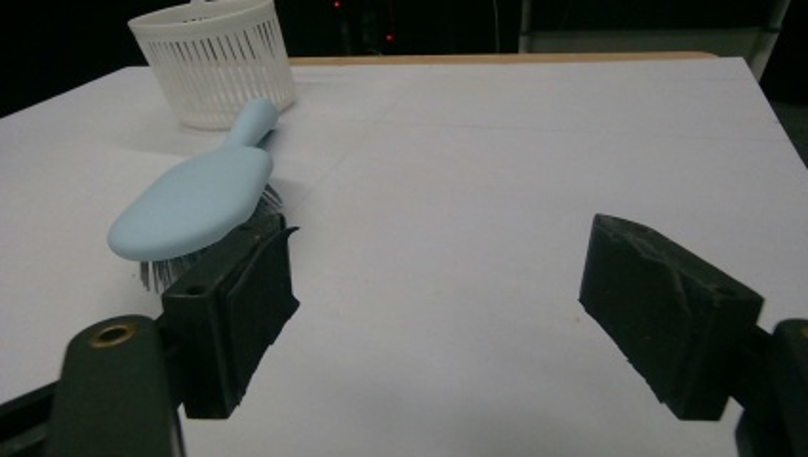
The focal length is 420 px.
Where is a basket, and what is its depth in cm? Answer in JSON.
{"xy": [208, 42], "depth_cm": 33.0}
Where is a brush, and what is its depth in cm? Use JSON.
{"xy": [212, 193], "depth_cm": 21.1}
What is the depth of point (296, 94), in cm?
43.8
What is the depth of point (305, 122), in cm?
37.4
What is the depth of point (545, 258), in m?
0.206
